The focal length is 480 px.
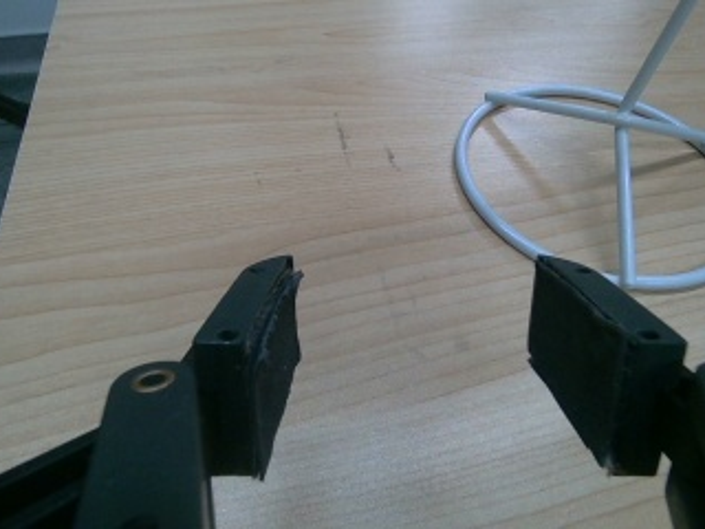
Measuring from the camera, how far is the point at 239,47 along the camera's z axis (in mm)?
283

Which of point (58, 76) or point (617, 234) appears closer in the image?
point (617, 234)

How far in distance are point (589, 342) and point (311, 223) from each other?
0.452 ft

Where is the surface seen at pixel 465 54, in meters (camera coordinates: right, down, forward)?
(0.069, -0.128, 0.288)

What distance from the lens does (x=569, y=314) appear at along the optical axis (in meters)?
0.088

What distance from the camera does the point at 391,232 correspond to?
201mm

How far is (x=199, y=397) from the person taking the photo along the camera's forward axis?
0.233 feet

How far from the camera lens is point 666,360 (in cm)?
7.0

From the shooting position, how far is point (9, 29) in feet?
4.048

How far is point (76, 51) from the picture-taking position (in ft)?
0.903

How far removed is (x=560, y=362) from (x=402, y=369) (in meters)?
0.078

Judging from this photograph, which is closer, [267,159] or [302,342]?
[302,342]

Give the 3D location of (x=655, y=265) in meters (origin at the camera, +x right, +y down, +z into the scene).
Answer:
(0.126, 0.000, 0.194)

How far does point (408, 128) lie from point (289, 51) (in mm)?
95

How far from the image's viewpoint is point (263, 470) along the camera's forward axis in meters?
0.077

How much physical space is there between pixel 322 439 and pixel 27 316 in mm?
115

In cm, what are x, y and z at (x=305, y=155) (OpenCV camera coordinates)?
(-2.2, -5.2, 22.8)

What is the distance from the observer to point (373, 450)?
14.8 cm

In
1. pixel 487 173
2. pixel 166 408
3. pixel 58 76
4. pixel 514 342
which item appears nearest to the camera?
pixel 166 408

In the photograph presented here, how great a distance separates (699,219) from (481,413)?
0.145 metres

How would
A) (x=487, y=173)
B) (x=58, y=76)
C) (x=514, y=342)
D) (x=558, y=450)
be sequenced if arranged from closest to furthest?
(x=558, y=450) → (x=514, y=342) → (x=487, y=173) → (x=58, y=76)

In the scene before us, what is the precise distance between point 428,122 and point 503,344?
0.421 ft

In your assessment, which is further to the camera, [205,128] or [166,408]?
[205,128]
